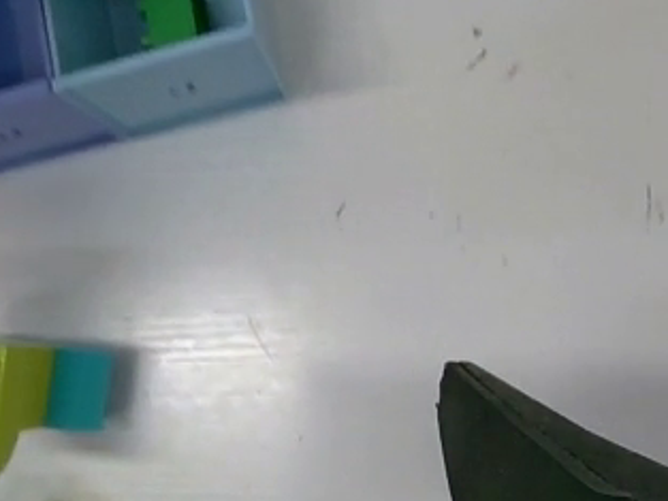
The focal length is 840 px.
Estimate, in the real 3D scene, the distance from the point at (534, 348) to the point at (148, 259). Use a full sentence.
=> As the crow flies, the point at (534, 348) to the point at (148, 259) is 16.0 cm.
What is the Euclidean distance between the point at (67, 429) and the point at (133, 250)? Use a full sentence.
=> The actual distance between the point at (67, 429) and the point at (133, 250) is close to 8.2 cm.
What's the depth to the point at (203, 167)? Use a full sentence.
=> The point at (203, 167) has a depth from the camera of 35.4 cm.
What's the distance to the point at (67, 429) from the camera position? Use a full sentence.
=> The point at (67, 429) has a depth from the camera of 31.4 cm.
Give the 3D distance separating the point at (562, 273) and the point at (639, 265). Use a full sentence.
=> The distance of the point at (562, 273) from the point at (639, 265) is about 2.8 cm.
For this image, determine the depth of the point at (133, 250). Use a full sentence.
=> The distance from the camera to the point at (133, 250) is 35.3 cm.
